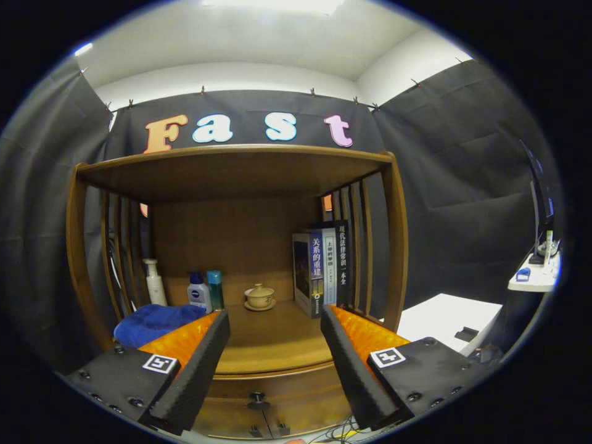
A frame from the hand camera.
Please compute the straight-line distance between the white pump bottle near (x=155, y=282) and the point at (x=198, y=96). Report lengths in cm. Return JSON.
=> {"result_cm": 146.6}
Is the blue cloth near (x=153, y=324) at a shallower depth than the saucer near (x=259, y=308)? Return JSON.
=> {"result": true}
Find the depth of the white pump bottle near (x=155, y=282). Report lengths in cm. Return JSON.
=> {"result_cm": 42.5}
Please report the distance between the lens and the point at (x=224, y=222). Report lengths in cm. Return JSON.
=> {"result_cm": 59.0}
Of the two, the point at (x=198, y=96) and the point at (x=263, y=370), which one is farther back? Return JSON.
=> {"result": "point at (x=198, y=96)"}
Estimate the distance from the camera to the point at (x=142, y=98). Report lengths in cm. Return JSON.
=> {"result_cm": 91.0}
